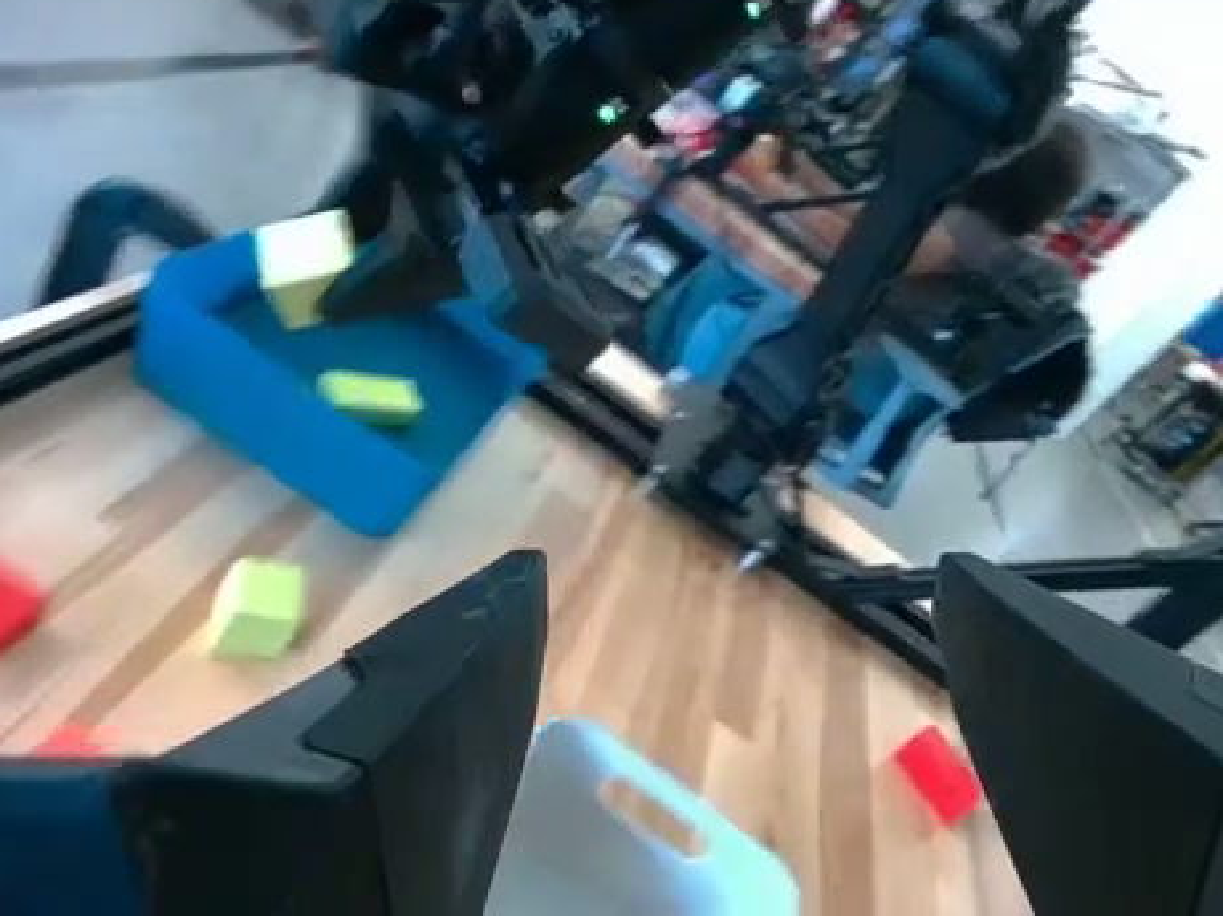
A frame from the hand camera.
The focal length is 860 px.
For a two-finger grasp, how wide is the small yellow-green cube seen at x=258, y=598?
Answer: 3.9 centimeters.
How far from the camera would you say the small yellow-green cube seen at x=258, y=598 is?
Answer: 38.4 centimeters.
